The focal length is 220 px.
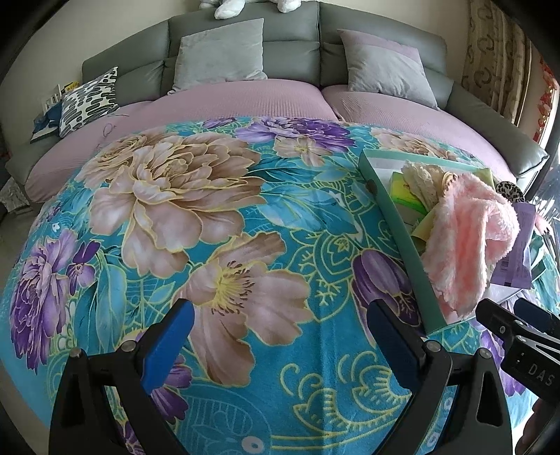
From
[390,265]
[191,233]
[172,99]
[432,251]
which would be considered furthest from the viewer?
[172,99]

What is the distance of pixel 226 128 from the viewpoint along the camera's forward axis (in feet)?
1.16

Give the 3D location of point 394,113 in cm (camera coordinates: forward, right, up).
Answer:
(47.0, 32.9, 36.4)

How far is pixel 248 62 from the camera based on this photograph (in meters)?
0.62

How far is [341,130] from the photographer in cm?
34.9

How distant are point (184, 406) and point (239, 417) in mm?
40

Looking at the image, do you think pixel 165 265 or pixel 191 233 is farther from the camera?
pixel 191 233

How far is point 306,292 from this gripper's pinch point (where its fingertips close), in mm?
43

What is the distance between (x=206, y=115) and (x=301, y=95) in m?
0.28

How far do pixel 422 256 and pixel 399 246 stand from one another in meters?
0.04

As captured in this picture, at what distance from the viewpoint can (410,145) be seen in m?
0.33

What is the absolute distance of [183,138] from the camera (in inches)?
13.11

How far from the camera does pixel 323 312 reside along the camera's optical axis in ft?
0.51

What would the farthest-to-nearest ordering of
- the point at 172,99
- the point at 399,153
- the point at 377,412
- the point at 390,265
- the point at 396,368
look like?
the point at 172,99 > the point at 399,153 > the point at 390,265 > the point at 377,412 > the point at 396,368

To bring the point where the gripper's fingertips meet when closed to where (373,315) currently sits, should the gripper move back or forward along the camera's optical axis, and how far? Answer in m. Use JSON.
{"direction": "back", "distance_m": 0.029}

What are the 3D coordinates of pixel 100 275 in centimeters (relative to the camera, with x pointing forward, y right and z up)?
(16.7, -18.8, -3.7)

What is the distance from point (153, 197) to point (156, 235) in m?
0.06

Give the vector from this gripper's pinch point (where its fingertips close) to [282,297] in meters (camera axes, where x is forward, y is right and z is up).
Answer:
(0.033, 0.003, -0.009)

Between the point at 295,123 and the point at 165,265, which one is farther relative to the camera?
the point at 295,123

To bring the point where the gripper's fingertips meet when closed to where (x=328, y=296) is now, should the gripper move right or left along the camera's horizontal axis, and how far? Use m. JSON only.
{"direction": "right", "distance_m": 0.039}

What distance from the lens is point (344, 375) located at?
12.5 cm

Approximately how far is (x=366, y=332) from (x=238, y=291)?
10.6 cm

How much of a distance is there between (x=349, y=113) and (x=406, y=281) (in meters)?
0.51

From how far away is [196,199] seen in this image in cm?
23.1

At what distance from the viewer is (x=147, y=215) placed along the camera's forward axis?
0.724 feet

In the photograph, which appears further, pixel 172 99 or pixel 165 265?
pixel 172 99

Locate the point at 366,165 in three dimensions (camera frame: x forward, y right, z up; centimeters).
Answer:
(23.8, 10.8, 9.4)
